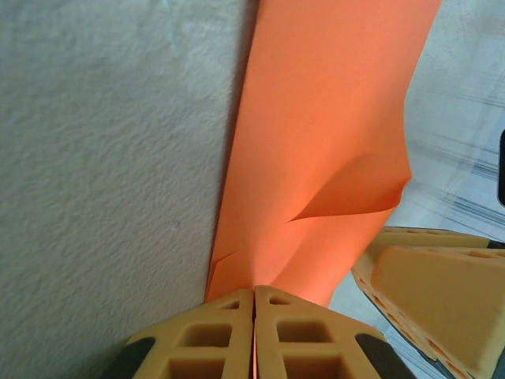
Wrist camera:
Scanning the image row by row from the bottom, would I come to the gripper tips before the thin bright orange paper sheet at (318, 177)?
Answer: yes
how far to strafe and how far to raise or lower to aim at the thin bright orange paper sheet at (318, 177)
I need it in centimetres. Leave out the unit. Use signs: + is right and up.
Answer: 2.0, 3.4
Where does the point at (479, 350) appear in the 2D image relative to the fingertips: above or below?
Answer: below
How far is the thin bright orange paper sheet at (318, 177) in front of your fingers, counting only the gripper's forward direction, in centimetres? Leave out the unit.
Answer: 1.6
